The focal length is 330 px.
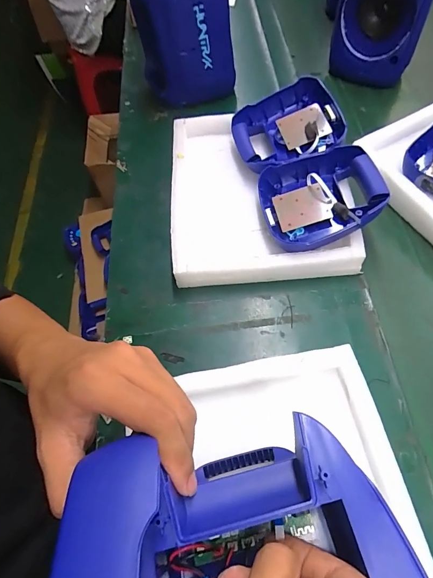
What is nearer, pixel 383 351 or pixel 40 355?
pixel 40 355

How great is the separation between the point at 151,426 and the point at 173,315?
12.61 inches

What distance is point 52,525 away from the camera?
0.312 meters

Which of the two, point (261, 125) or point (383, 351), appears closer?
point (383, 351)

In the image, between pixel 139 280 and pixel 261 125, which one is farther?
pixel 261 125

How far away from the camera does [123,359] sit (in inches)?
8.37

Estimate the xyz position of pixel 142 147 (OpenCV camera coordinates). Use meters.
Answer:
(-0.149, -0.286, 0.733)

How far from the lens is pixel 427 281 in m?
0.504

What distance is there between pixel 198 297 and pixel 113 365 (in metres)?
0.318

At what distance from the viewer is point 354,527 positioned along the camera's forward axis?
16.8 centimetres

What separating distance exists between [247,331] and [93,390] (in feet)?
1.022

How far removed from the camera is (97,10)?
136.6 centimetres

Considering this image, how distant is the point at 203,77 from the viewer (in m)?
0.743

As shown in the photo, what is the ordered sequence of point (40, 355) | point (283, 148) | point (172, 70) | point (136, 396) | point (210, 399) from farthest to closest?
point (172, 70) → point (283, 148) → point (210, 399) → point (40, 355) → point (136, 396)

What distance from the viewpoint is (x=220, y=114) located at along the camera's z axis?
2.221 feet

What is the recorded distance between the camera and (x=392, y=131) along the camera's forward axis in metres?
0.640

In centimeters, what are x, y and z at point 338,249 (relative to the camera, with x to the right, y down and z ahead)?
(18.1, -5.4, 48.6)

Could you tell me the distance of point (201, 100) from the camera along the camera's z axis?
77.4 centimetres

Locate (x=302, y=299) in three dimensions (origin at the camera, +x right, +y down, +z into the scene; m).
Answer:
(0.132, 0.018, 0.502)

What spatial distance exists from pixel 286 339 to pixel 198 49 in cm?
58.5

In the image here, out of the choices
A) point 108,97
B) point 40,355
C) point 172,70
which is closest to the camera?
point 40,355

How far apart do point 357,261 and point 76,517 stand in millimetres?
455

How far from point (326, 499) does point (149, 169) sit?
2.127ft
